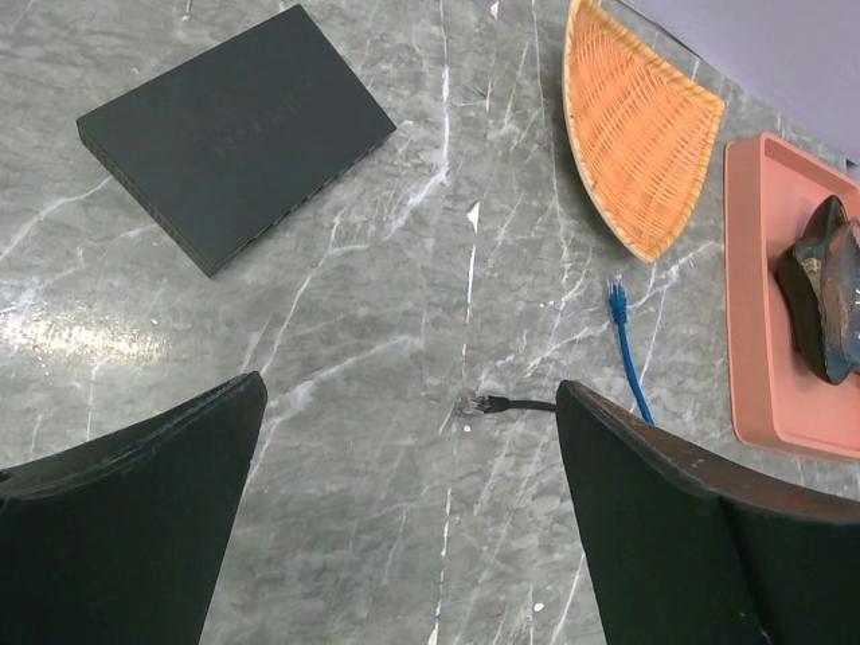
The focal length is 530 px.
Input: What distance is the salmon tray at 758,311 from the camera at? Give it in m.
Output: Maybe 0.519 m.
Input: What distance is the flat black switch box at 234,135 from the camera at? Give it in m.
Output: Maybe 0.304 m.
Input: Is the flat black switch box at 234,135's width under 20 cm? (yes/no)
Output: Yes.
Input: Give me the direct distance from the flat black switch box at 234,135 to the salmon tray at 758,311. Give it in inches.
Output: That's roughly 19.7 in.
